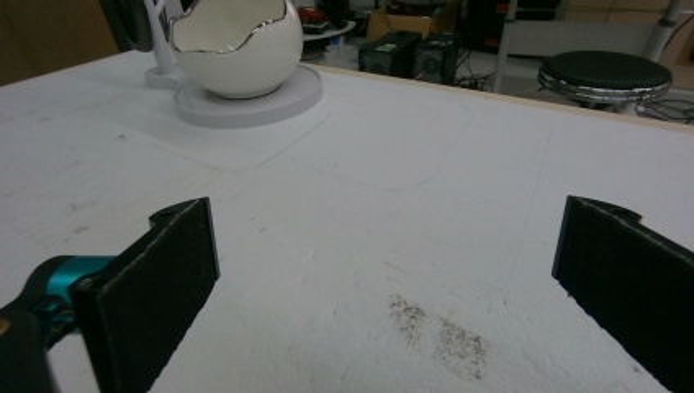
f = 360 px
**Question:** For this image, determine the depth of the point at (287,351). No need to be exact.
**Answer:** 6 inches

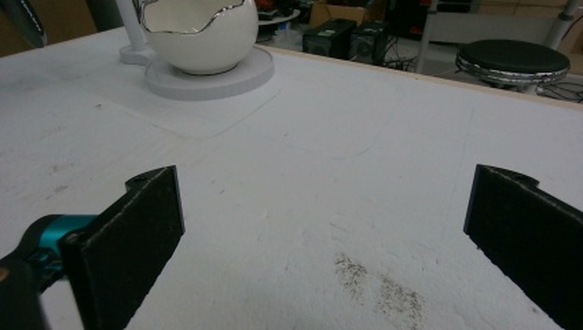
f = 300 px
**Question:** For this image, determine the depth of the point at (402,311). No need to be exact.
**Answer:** 6 inches

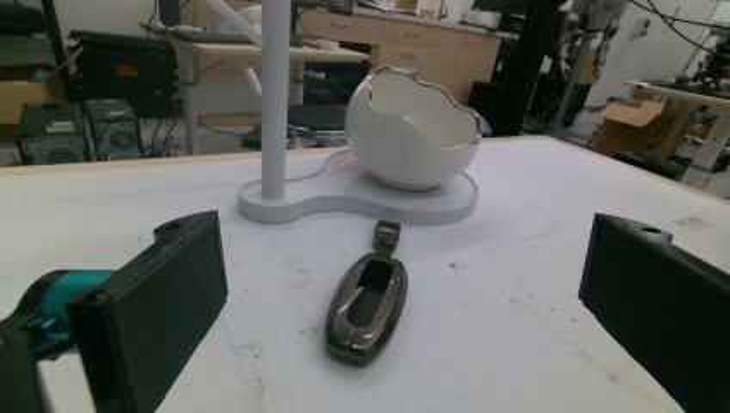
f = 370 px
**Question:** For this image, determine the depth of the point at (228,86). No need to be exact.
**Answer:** 75 inches

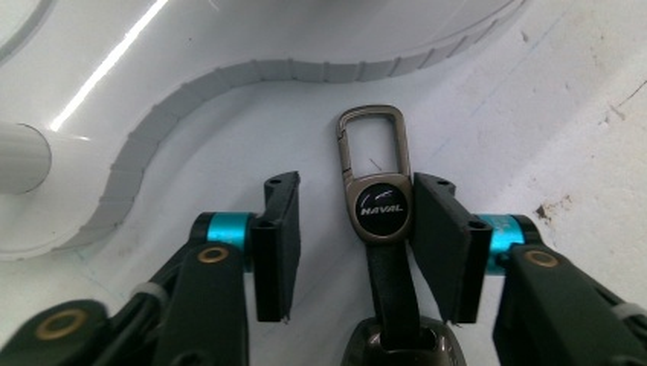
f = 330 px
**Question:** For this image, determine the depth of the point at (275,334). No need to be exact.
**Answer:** 4 inches

